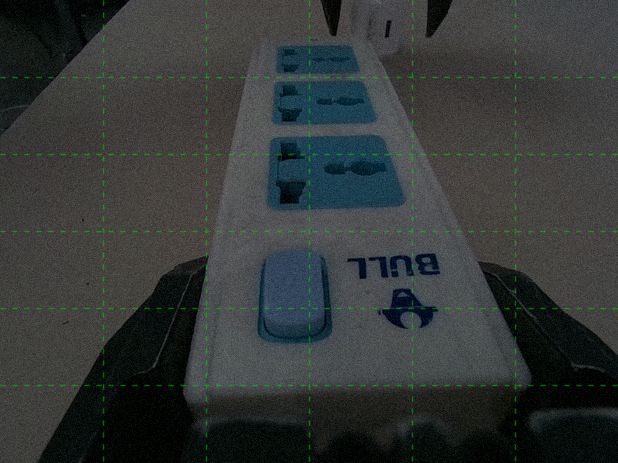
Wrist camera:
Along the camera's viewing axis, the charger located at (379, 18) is 259 mm out.
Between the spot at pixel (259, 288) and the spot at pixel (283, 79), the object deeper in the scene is the spot at pixel (283, 79).
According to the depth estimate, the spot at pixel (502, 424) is 66 mm from the camera.
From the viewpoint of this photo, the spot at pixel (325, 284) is 71 mm away.
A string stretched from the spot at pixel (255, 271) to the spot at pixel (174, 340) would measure 20 mm.
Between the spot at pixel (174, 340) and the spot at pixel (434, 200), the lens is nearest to the spot at pixel (174, 340).
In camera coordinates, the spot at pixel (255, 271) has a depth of 74 mm.
